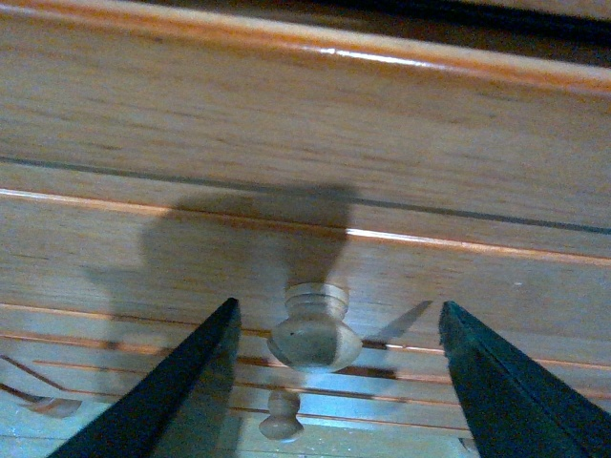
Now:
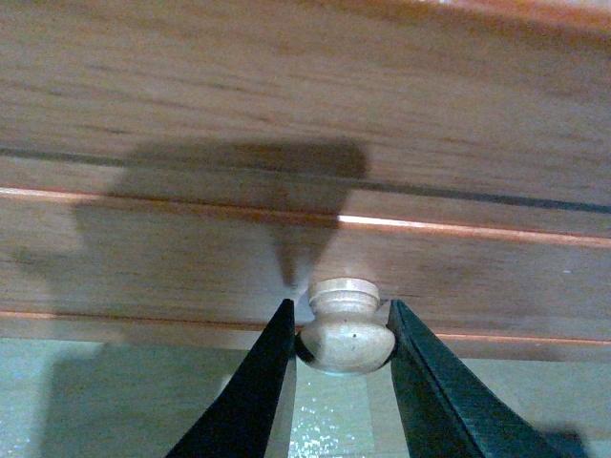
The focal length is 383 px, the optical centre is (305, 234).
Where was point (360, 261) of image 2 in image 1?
moved
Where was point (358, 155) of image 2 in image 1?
moved
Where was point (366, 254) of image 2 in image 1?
moved
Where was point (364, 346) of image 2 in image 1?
moved
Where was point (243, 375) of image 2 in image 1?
on the gripper
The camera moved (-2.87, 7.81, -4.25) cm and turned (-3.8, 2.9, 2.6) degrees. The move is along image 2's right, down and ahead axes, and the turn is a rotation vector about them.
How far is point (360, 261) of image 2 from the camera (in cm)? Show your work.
Same point in image 1: it moved, so can't triangulate
Depth by eye: about 8.1 cm
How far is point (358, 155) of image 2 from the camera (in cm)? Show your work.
Same point in image 1: it moved, so can't triangulate
Depth by eye: about 5.7 cm
